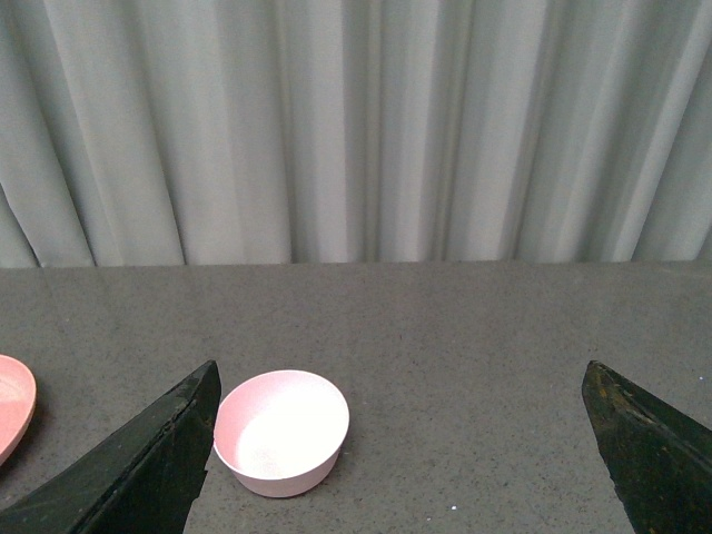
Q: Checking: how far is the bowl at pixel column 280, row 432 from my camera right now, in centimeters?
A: about 43.9 cm
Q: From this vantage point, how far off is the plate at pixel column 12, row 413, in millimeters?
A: about 445 mm
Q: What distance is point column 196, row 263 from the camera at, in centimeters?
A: about 72.9 cm
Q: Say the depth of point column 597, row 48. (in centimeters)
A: about 60.6 cm
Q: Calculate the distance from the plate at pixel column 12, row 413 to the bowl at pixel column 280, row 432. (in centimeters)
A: about 27.4 cm
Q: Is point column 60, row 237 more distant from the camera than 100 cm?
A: no
